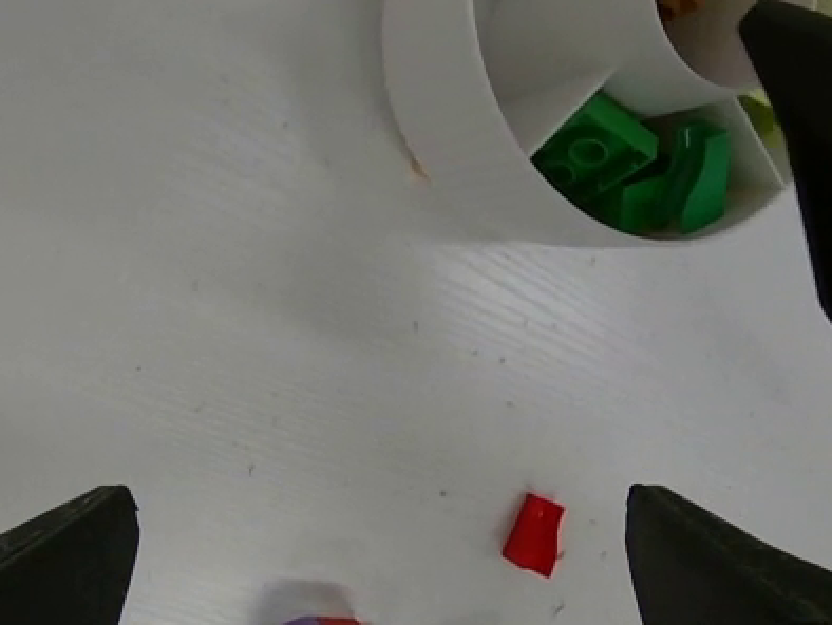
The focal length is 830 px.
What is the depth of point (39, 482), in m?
0.296
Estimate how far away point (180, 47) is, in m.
0.290
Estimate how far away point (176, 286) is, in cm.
30.3
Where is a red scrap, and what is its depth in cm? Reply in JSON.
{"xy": [535, 539], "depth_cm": 36.9}
